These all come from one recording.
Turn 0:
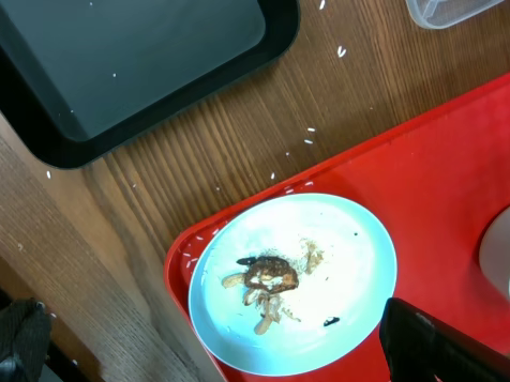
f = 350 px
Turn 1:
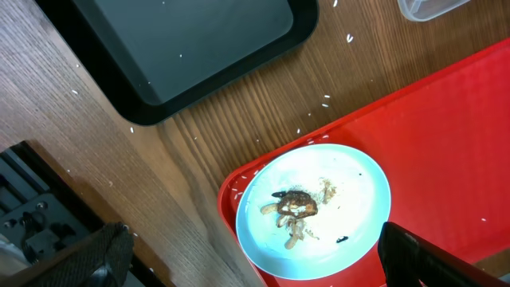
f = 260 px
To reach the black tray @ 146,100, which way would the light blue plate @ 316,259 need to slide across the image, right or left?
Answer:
left
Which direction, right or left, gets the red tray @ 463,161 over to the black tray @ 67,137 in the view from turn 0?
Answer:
left
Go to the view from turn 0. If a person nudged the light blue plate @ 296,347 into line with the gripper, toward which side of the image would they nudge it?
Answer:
left
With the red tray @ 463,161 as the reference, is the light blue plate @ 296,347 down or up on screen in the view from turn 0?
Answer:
down
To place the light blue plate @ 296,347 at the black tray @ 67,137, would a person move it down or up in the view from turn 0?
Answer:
up
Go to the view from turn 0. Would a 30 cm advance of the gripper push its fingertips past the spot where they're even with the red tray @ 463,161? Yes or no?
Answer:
yes
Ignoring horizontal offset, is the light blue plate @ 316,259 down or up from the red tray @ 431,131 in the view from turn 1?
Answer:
down
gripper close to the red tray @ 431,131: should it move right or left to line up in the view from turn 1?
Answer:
right
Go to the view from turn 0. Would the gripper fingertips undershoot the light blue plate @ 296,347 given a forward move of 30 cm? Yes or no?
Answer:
no
